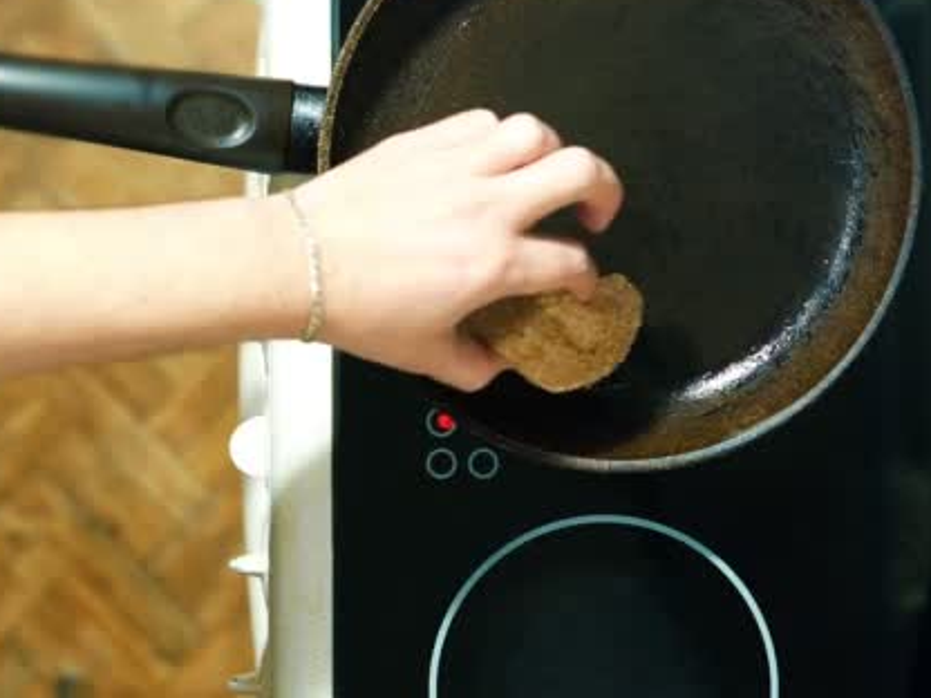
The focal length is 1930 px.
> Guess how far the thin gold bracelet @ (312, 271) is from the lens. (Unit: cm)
71.3
